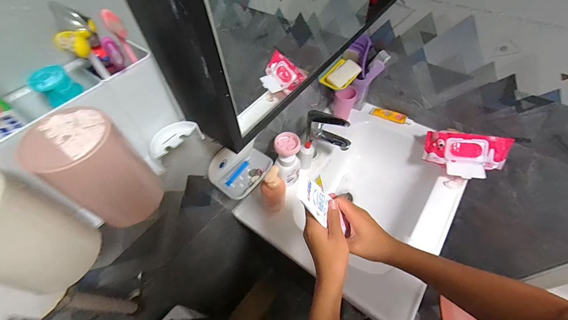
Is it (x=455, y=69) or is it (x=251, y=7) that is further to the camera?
(x=251, y=7)

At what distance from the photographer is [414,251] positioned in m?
0.39

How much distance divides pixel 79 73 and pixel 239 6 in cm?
89.0

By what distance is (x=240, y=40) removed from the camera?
1.09m

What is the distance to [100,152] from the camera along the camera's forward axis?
0.23 meters

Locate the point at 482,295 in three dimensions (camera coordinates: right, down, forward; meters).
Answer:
(0.262, 0.178, 0.342)

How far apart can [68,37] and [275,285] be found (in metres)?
1.01

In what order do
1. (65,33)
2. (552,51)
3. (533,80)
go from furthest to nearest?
(533,80) → (552,51) → (65,33)

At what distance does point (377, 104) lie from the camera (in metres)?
0.89

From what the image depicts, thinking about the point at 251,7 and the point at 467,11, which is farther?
the point at 251,7

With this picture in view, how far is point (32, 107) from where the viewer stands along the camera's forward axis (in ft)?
0.81

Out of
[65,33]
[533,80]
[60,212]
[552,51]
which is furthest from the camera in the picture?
[533,80]

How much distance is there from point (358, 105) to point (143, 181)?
75.2 cm

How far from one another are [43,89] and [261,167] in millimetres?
409

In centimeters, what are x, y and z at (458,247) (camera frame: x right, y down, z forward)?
(68.1, 34.0, 101.1)

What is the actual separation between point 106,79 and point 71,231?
14.3 centimetres

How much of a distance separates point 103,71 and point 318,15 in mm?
724

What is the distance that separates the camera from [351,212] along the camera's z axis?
41.0 cm

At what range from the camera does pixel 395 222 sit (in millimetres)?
854

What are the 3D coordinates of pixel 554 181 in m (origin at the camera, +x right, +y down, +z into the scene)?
(0.728, 0.058, 0.699)

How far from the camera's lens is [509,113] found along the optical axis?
662 mm

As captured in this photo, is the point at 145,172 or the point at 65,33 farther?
the point at 145,172

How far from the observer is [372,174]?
870 mm
